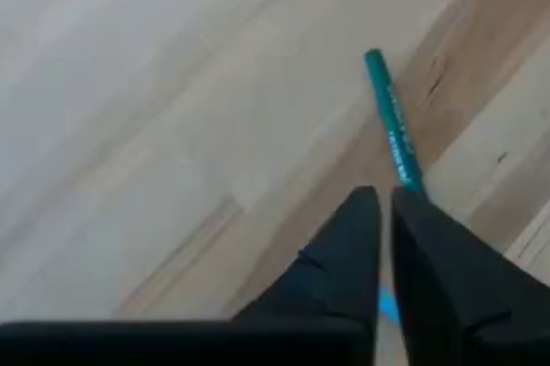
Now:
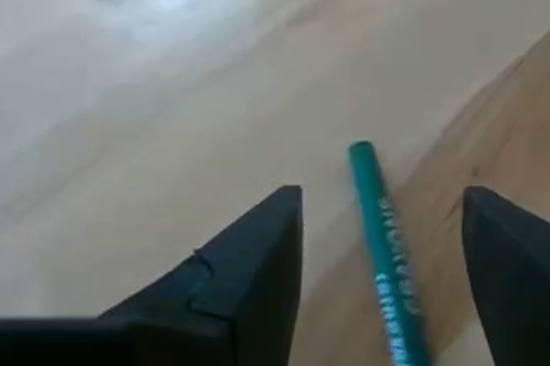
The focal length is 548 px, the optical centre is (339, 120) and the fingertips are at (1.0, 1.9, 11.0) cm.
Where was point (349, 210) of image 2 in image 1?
[366, 94]
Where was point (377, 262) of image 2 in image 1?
[387, 125]
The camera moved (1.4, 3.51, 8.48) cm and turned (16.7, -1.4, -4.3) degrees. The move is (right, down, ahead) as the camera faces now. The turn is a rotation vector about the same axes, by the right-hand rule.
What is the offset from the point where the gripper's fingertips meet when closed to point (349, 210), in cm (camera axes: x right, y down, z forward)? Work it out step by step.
Same point in image 1: (366, 94)
Lens distortion: small
Without the rotation = (366, 94) rotated by (-16.7, 1.4, 4.3) degrees = (376, 259)
Disparity in y = 259 - 210 = 49 px
Pixels from centre = 259 - 120 = 139 px
Depth = (focal length * move down - pixels from centre * move ahead) / disparity = (548 * 3.51 - 139 * 8.48) / 49 = (1923.48 - 1178.72) / 49 = 744.76 / 49 = 15.2 cm
Right of the camera = (x - centre x) * depth / focal length = (349 - 339) * 15.2 / 548 = 0.3 cm
Down from the camera = (y - centre y) * depth / focal length = (210 - 120) * 15.2 / 548 = 2.5 cm
From the fingertips = (right, down, depth) - fingertips = (0.3, 2.5, 15.2) - (1.0, 1.9, 11.0) = (-0.7, 0.6, 4.2) cm
Is that point where the fingertips would close? no
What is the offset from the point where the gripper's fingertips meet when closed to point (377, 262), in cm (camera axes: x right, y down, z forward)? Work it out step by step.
Same point in image 1: (387, 125)
Lens distortion: small
Without the rotation = (387, 125) rotated by (-16.7, 1.4, 4.3) degrees = (396, 294)
Disparity in y = 294 - 262 = 32 px
Pixels from centre = 294 - 120 = 174 px
Depth = (focal length * move down - pixels from centre * move ahead) / disparity = (548 * 3.51 - 174 * 8.48) / 32 = (1923.48 - 1475.52) / 32 = 447.96 / 32 = 14.0 cm
Right of the camera = (x - centre x) * depth / focal length = (377 - 339) * 14.0 / 548 = 1.0 cm
Down from the camera = (y - centre y) * depth / focal length = (262 - 120) * 14.0 / 548 = 3.6 cm
From the fingertips = (right, down, depth) - fingertips = (1.0, 3.6, 14.0) - (1.0, 1.9, 11.0) = (0.0, 1.7, 3.0) cm
Is that point where the fingertips would close? no
